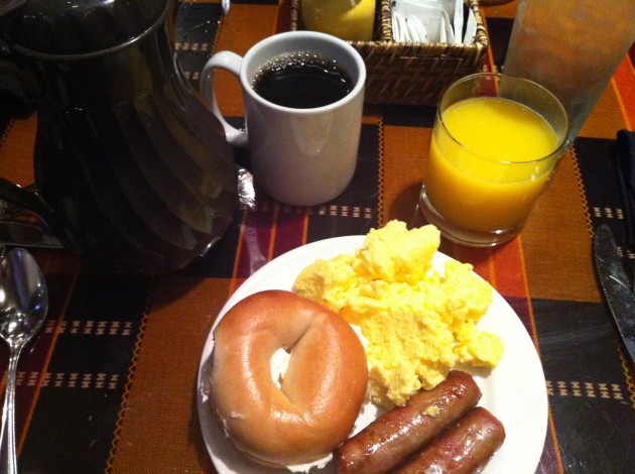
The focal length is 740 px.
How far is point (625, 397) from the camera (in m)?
0.43
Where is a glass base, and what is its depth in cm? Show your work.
Location: (463, 232)
Edges: (421, 212), (506, 241)
Size in pixels = √((506 - 421)² + (241 - 212)²) = 90 px
True size ≈ 5.9 cm
Depth = focal length × true size / size in pixels = 740 × 5.9 / 90 = 48.5 cm
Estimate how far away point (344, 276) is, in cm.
42.4
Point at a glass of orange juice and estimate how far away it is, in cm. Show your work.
Location: (490, 157)
Edges: (456, 240), (524, 79)
Size in pixels = √((524 - 456)² + (240 - 79)²) = 175 px
True size ≈ 11.2 cm
Depth = focal length × true size / size in pixels = 740 × 11.2 / 175 = 47.4 cm
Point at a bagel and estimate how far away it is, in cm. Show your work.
Location: (300, 389)
Edges: (268, 290), (304, 462)
Size in pixels = √((304 - 268)² + (462 - 290)²) = 176 px
True size ≈ 8.9 cm
Depth = focal length × true size / size in pixels = 740 × 8.9 / 176 = 37.4 cm
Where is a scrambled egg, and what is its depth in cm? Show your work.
Location: (406, 310)
Edges: (340, 255), (493, 366)
Size in pixels = √((493 - 340)² + (366 - 255)²) = 189 px
True size ≈ 10.8 cm
Depth = focal length × true size / size in pixels = 740 × 10.8 / 189 = 42.3 cm
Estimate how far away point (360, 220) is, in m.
0.50
